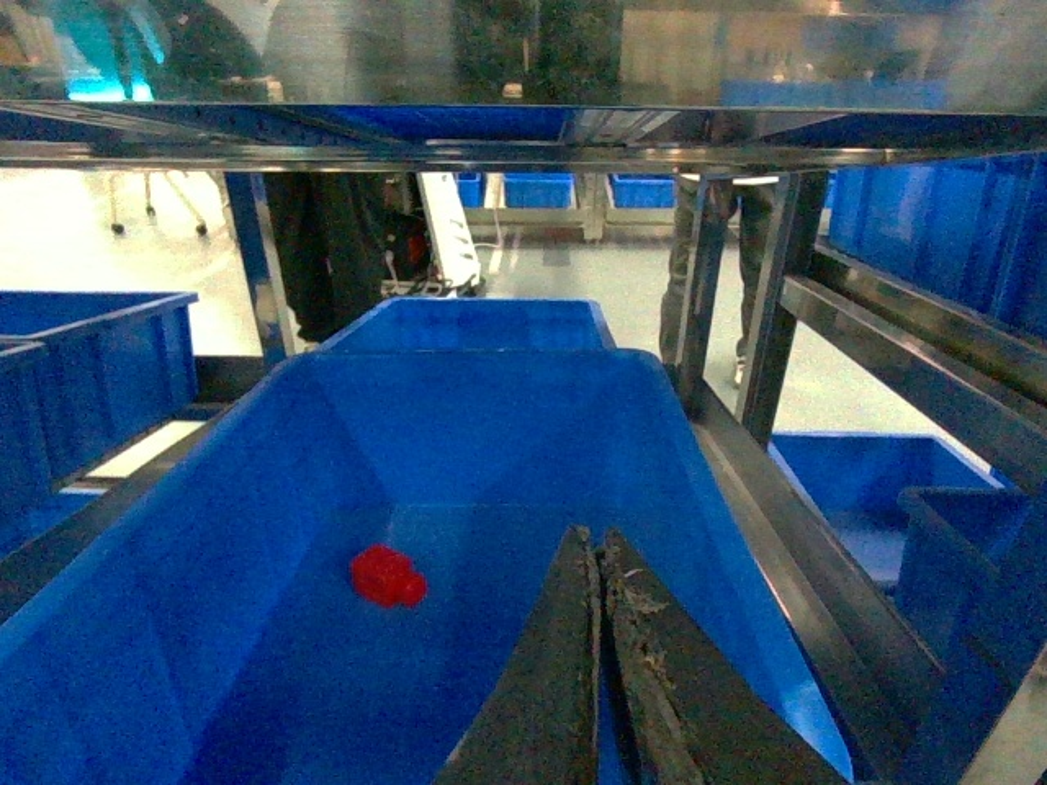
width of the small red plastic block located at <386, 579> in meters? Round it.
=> The breadth of the small red plastic block located at <386, 579> is about 0.06 m.
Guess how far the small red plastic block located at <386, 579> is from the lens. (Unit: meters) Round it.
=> The small red plastic block located at <386, 579> lies at roughly 0.52 m from the camera.
